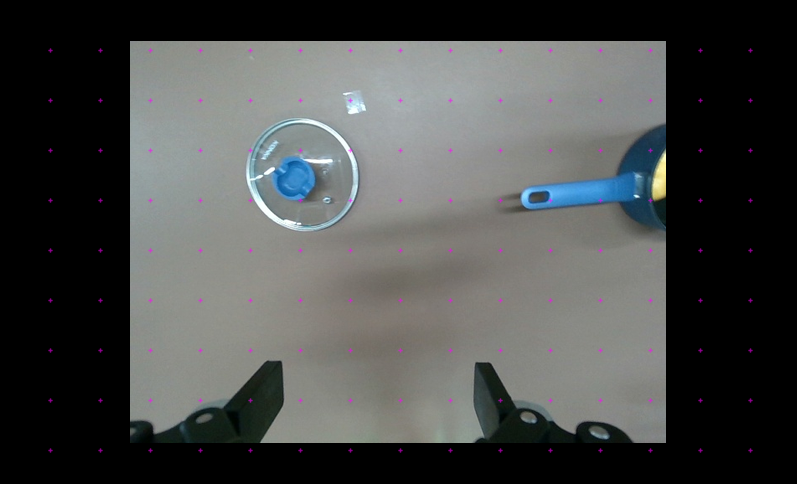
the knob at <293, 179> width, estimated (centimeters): 5.6
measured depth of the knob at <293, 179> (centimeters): 46.1
